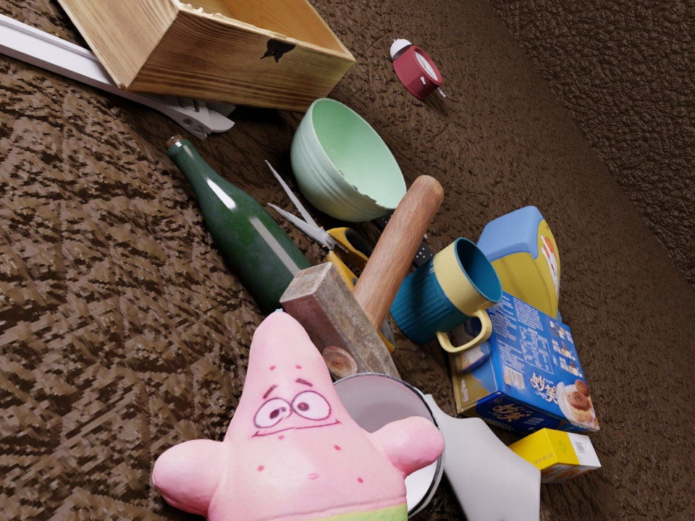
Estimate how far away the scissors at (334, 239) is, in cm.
66.0
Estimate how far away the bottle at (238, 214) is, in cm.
58.0
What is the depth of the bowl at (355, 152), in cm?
75.3
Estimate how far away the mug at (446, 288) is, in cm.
74.6
